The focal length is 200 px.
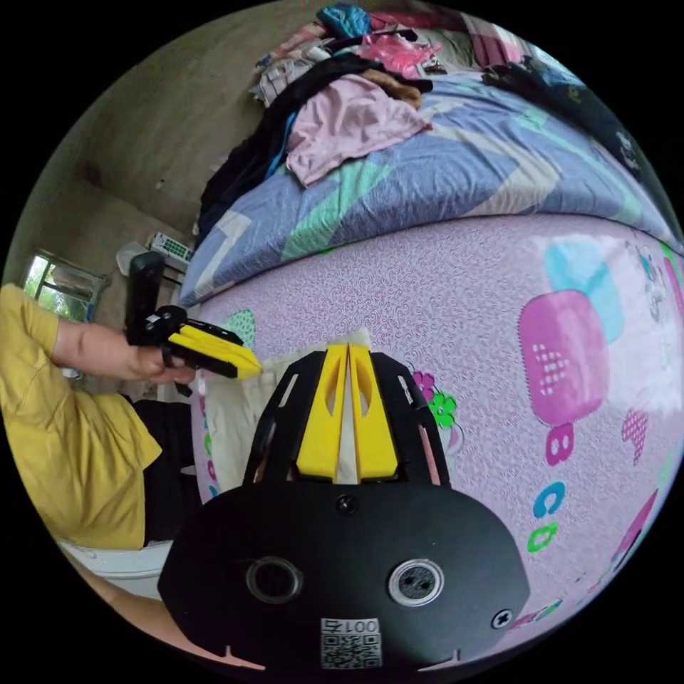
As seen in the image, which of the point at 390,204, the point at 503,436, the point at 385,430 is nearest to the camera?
the point at 385,430

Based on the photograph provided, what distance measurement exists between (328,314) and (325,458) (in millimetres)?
345

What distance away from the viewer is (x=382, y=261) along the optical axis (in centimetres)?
36.2

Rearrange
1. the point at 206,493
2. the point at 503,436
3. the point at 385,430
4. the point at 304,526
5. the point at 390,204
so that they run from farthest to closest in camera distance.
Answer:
the point at 206,493
the point at 390,204
the point at 503,436
the point at 385,430
the point at 304,526

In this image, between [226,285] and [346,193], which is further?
[226,285]

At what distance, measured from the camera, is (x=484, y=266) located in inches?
10.88

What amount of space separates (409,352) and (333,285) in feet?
0.670

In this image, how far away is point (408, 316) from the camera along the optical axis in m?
0.323

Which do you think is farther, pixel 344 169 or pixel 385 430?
pixel 344 169

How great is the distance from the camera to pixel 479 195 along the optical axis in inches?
9.64

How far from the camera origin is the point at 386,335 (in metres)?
0.334

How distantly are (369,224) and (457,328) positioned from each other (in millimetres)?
257

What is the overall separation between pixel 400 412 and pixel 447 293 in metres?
0.292

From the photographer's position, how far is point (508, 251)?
0.258 metres

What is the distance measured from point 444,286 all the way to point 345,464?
0.336 metres

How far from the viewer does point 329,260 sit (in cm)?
41.5

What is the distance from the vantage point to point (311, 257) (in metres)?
0.440

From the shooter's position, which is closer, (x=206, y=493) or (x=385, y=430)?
(x=385, y=430)

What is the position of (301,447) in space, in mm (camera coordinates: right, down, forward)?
(-16, 35, 66)

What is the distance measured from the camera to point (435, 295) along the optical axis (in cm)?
30.8

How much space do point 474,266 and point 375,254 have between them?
0.617ft

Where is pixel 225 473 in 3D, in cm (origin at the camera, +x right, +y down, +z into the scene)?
(-32.8, 33.9, 43.3)

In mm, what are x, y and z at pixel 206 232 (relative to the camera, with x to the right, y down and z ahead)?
(-567, -476, 624)
